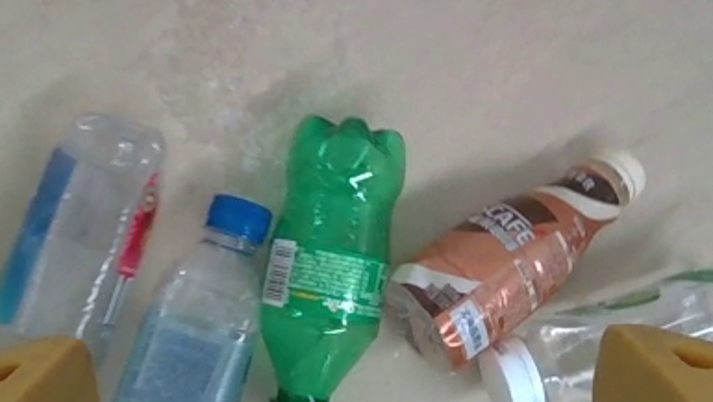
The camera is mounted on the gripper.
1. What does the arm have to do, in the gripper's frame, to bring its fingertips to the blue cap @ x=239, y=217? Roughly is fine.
You'd move 5 cm left, 14 cm down and 23 cm forward.
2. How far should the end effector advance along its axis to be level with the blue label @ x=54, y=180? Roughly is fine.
Approx. 22 cm.
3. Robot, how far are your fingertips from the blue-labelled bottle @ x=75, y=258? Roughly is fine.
27 cm, roughly.
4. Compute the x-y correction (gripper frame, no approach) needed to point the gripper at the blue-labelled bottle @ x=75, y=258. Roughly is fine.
You'd move 12 cm left and 14 cm down.
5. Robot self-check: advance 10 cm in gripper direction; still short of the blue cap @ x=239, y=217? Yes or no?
Yes
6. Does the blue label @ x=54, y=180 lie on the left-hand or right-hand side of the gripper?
Left, no doubt.
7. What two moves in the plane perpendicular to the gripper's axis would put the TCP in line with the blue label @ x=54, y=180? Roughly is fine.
It's 14 cm left and 12 cm down.
